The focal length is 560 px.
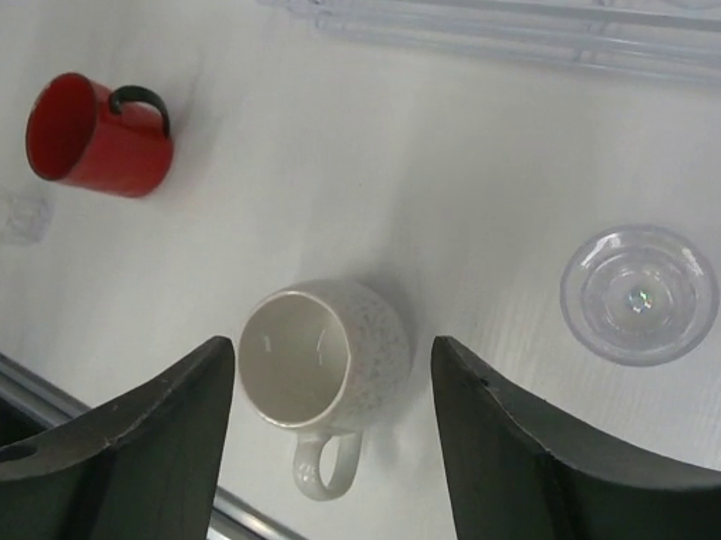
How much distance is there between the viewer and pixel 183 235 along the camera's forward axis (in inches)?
18.62

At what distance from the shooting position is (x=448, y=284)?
361 mm

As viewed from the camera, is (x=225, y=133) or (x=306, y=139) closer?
(x=306, y=139)

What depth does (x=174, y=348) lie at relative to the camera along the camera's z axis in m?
0.464

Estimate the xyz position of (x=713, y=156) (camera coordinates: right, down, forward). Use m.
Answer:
(0.191, -0.062, 0.302)

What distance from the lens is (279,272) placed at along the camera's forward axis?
423mm

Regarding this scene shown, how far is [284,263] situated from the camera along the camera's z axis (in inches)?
16.57

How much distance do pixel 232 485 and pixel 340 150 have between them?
0.267 metres

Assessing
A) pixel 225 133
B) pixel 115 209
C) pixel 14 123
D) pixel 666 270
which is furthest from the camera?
pixel 14 123

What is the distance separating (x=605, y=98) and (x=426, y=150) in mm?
114

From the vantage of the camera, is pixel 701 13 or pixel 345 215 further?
pixel 345 215

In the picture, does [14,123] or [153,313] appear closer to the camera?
[153,313]

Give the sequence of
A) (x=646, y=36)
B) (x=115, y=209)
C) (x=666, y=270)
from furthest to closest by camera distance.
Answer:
1. (x=115, y=209)
2. (x=646, y=36)
3. (x=666, y=270)

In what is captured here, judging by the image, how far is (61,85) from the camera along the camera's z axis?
17.41 inches

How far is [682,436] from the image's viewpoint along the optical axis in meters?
0.294

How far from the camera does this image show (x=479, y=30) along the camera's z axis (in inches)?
14.53

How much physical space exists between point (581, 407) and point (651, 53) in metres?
0.208

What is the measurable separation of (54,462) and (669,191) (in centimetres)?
32.8

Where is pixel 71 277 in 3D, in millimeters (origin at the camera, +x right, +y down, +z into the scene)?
(-285, 8, 535)

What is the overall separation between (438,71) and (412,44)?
0.031m

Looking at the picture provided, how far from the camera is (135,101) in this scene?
16.39 inches

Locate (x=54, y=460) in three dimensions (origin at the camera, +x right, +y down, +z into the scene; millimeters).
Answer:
(-39, 24, 68)

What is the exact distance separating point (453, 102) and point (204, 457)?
1.033 feet
